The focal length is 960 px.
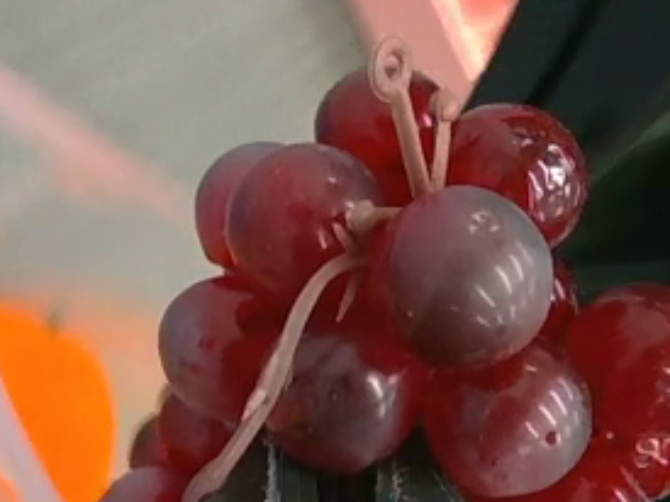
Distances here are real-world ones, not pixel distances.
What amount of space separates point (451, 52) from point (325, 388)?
1.655 feet

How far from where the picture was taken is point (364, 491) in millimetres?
110

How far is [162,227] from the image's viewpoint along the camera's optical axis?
0.531 meters

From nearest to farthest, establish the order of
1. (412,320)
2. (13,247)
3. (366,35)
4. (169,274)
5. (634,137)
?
(412,320) < (634,137) < (13,247) < (169,274) < (366,35)

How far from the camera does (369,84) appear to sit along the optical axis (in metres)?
0.128

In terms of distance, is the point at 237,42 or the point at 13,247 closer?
the point at 13,247

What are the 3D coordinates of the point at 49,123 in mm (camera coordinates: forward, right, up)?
(511, -149, 67)

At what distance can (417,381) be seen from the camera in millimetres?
111

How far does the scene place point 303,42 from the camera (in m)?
0.623

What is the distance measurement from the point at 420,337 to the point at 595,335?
29 millimetres

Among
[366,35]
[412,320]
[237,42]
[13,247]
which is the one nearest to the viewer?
[412,320]

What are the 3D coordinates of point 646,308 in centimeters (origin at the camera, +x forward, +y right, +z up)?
(12.1, 4.0, -0.7)

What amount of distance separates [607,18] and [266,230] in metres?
0.076

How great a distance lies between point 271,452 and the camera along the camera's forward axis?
0.383 feet

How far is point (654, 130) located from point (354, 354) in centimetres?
8.0

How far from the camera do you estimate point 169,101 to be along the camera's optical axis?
0.555 meters

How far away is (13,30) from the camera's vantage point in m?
0.515

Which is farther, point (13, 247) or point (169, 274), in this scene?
point (169, 274)

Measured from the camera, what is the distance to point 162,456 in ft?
0.454

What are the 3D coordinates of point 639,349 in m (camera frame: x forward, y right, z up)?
(0.117, 0.038, -0.012)

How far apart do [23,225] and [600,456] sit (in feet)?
1.365

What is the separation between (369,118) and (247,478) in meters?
0.048

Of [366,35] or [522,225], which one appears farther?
[366,35]
